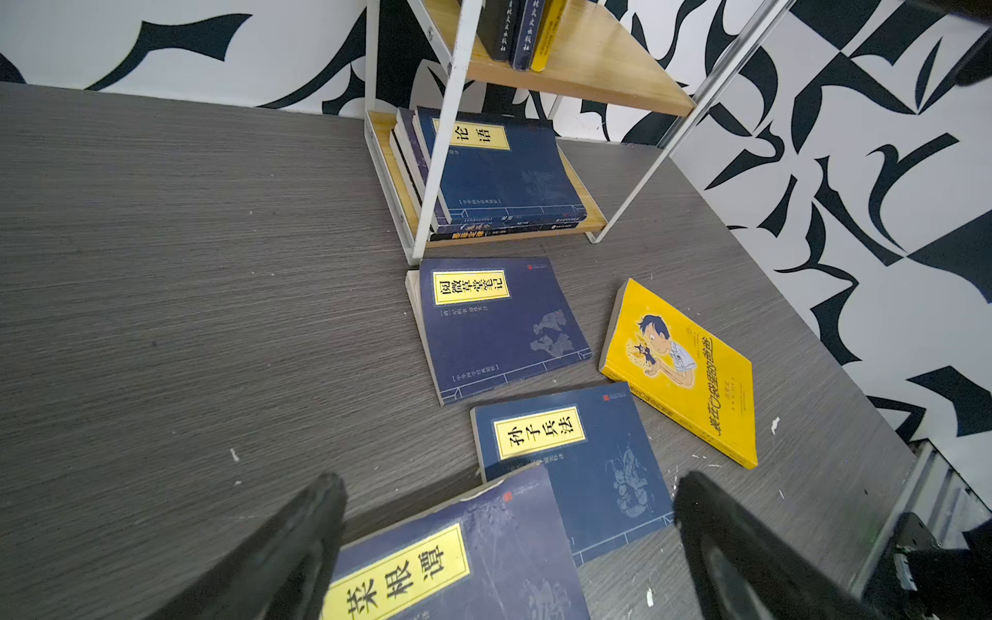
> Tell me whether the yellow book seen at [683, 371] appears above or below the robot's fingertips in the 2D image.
Above.
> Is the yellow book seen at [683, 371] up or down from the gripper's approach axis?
down
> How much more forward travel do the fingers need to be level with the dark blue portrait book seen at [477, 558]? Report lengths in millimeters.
80
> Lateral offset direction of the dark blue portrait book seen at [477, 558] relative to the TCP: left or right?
left
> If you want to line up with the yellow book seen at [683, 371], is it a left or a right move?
right
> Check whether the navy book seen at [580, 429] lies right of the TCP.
Yes.
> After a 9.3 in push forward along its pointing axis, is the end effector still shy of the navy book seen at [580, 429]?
No.
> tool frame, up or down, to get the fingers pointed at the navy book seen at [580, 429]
down
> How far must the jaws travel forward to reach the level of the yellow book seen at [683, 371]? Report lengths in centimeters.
28.2
